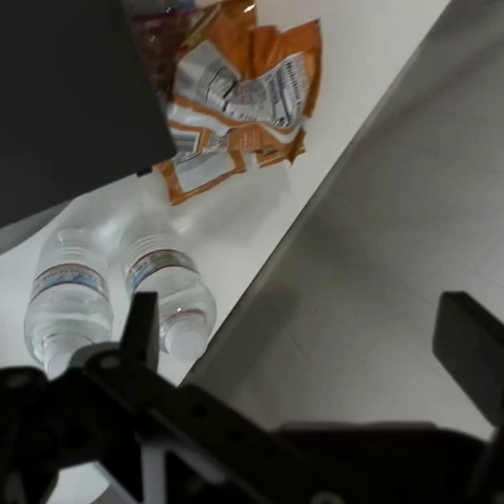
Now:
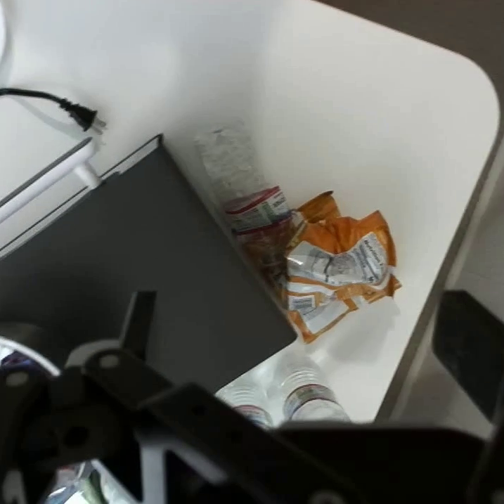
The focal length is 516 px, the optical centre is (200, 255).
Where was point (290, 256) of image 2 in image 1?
[183, 63]
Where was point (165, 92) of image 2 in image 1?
out of view
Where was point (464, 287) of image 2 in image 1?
[326, 208]
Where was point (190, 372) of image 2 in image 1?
out of view
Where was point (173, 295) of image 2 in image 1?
out of view
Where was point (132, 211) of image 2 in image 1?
out of view
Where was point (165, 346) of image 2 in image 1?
out of view
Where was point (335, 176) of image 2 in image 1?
out of view
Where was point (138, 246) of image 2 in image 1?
out of view
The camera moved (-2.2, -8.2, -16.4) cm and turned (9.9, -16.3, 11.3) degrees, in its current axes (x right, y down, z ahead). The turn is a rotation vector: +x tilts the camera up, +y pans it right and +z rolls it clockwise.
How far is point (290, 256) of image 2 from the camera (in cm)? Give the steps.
In image 1: (183, 63)
Lens distortion: small
With the camera's turn undone = (183, 63) rotated by (-9.9, 16.3, -11.3) degrees = (301, 149)
Parallax in y = 149 − 256 = -107 px
Pixels from centre = 149 − 255 = -106 px
Depth = (focal length × move down − pixels from centre × move ahead) / parallax = (516 × (-8.2) − (-106) × (-16.4)) / (-107) = (-4231.2 − 1738.4) / (-107) = -5969.6 / (-107) = 55.8 cm
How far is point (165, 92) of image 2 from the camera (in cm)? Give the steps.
In image 1: out of view, so can't triangulate
Depth ≈ 60.0 cm
